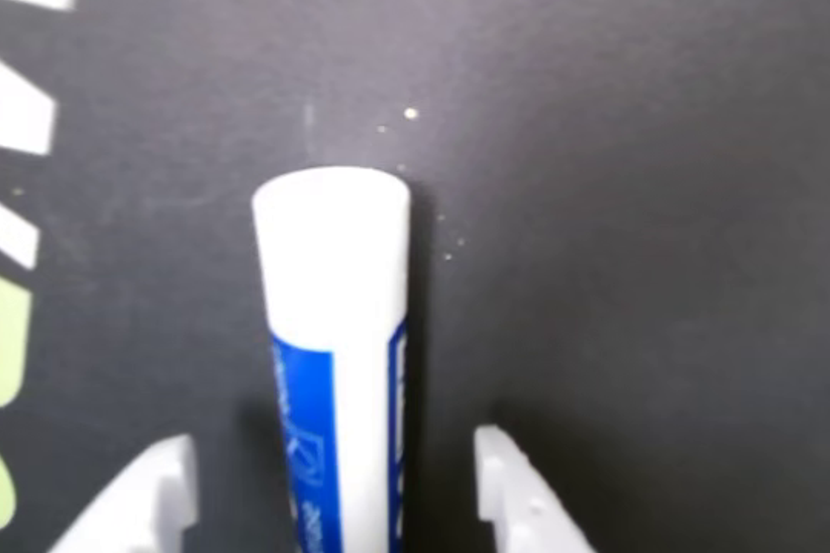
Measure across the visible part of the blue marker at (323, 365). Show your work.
Actual size: about 1.6 cm
Edge pixels: (274, 365), (403, 365)
Size in pixels = 403 - 274 = 129 px
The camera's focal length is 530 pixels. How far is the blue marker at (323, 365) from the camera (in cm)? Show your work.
Distance = focal length * actual size / size in pixels = 530 * 1.6 / 129 = 6.6 cm
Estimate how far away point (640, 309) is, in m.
0.08
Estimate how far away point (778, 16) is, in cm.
6.2
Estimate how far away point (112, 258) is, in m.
0.08
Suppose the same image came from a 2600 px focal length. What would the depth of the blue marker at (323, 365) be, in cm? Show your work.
Distance = focal length * actual size / size in pixels = 2600 * 1.6 / 129 = 32.2 cm
